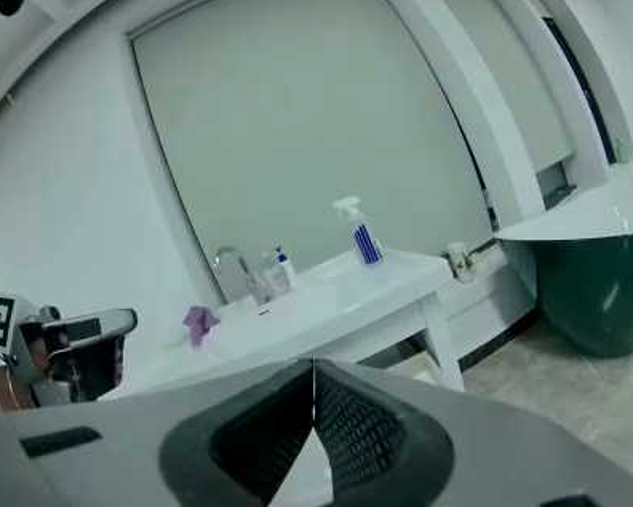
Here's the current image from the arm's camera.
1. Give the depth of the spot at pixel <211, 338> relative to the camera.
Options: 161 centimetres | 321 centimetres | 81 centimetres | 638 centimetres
81 centimetres
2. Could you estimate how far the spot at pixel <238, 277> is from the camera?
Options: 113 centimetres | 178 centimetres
113 centimetres
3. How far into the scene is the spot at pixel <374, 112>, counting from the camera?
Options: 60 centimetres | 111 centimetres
111 centimetres
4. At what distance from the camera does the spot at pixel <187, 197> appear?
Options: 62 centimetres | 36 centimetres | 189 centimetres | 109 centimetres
109 centimetres
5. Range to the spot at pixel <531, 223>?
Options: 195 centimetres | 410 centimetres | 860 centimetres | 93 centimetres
93 centimetres
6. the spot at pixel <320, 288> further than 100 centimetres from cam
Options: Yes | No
No
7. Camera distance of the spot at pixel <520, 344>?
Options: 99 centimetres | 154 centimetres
99 centimetres
